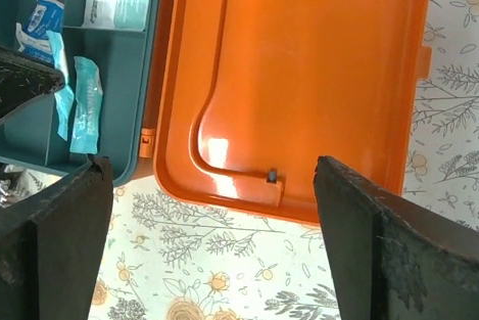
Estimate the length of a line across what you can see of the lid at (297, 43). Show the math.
Physical size ≈ 16.2 cm
Opposite edges: (171, 28), (429, 60)
Apparent size = sqrt((429 - 171)^2 + (60 - 28)^2) = 260 px
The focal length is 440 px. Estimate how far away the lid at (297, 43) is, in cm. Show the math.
Depth = focal length * physical size / apparent size = 440 * 16.2 / 260 = 27.4 cm
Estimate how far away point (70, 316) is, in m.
0.107
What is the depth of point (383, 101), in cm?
28.7
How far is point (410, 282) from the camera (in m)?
0.077
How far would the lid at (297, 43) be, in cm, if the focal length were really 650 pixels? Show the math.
Depth = focal length * physical size / apparent size = 650 * 16.2 / 260 = 40.5 cm
